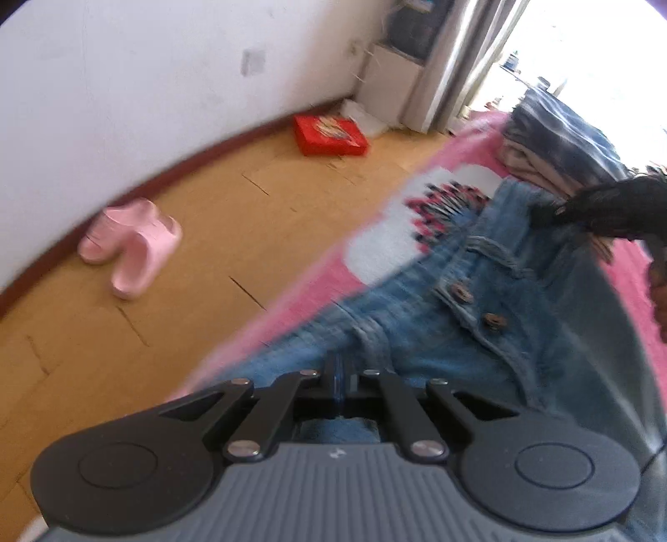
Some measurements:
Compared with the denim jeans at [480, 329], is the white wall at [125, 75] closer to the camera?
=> No
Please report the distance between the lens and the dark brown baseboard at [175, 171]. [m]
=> 0.818
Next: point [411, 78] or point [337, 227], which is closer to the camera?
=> point [337, 227]
